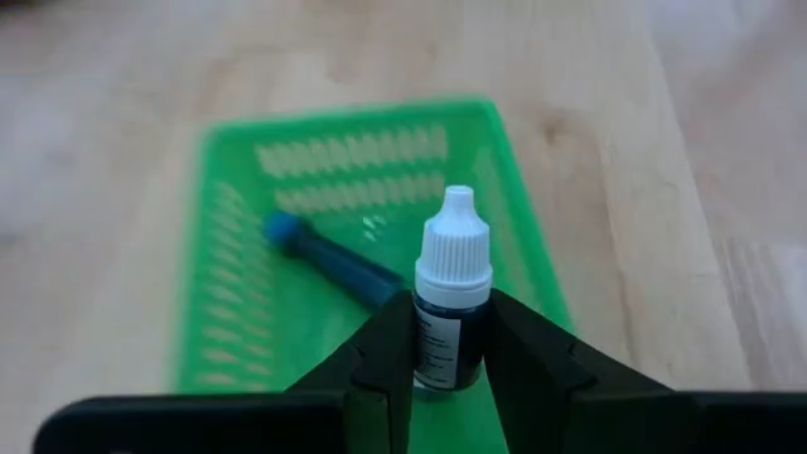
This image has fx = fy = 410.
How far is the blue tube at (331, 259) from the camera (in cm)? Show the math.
Actual size ~ 1.6 cm
Endpoints: (322, 275), (341, 244)
Size in pixels = sqrt((341 - 322)**2 + (275 - 244)**2) = 36 px
Depth = focal length * actual size / size in pixels = 410 * 1.6 / 36 = 18.2 cm
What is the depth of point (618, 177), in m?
0.210
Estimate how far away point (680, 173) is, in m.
0.211
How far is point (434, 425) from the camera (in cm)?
15.4
